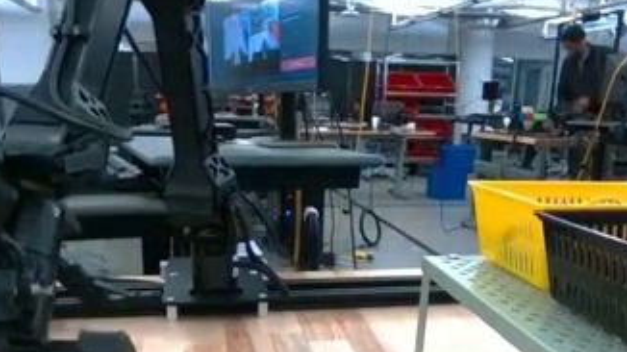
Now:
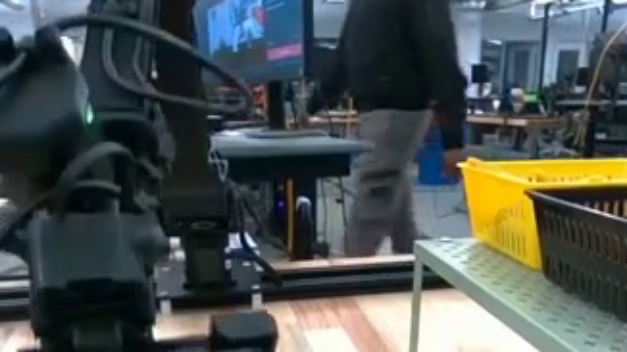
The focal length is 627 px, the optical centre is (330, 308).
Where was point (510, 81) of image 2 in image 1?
[521, 99]
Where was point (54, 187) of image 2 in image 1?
moved
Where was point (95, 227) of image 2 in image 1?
moved
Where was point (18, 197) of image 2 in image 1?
moved
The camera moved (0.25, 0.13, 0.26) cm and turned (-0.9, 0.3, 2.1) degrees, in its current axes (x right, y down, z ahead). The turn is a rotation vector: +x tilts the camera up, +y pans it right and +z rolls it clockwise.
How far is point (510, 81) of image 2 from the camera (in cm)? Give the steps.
Match in image 1: (521, 99)
Lens distortion: small
Without the rotation = (521, 99) rotated by (0.9, -0.3, -2.1) degrees = (510, 81)
Shift in x = 510 - 510 = 0 px, too small to triangulate
Depth: about 482.3 cm
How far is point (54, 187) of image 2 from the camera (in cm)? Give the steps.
Match in image 1: it moved, so can't triangulate
Depth: about 30.9 cm
